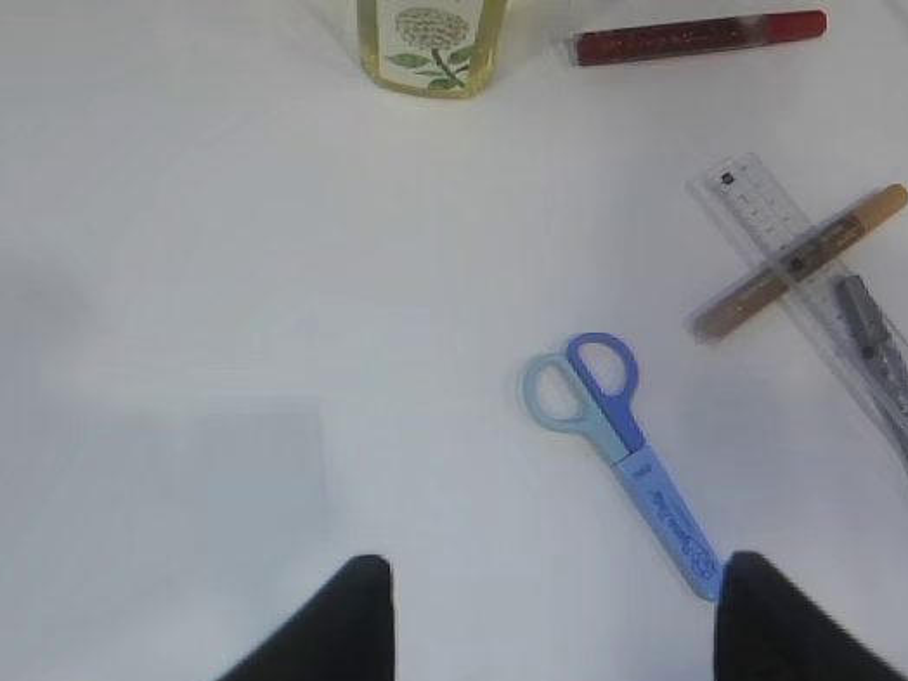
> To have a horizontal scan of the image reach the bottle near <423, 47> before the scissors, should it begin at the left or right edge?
left
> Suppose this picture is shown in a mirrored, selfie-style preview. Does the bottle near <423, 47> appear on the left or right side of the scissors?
right
